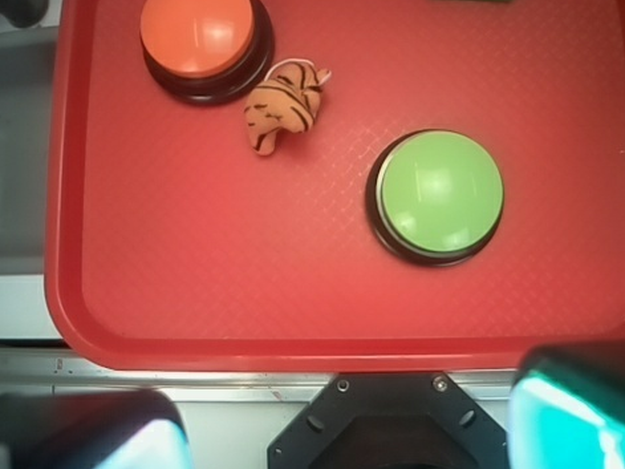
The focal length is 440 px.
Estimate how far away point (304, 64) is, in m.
0.259
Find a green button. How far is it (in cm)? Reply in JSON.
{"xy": [438, 191], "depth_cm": 25.0}
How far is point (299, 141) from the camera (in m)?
0.285
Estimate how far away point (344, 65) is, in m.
0.287
